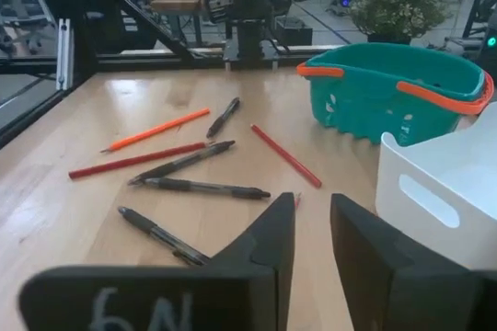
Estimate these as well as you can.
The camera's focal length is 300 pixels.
In Hebrew reading order, which of the orange pencil seen at 118,145 or the thin red pencil seen at 287,156 would be read last? the orange pencil
If you convert top-origin pixel y to y-up coordinates using y' = height - y, which has the smaller y', the black pen seen at 234,105 or the thin red pencil seen at 287,156? the thin red pencil
Which way would you flick the orange pencil seen at 118,145, right or left from the camera's view, to widen its gap to the thin red pencil seen at 287,156? left
If you read the image row by row starting at the top edge, which of the black pen seen at 234,105 or the thin red pencil seen at 287,156 comes up first? the black pen
If the black pen seen at 234,105 were slid left in the camera's view with the gripper held still, would the two get closer? no
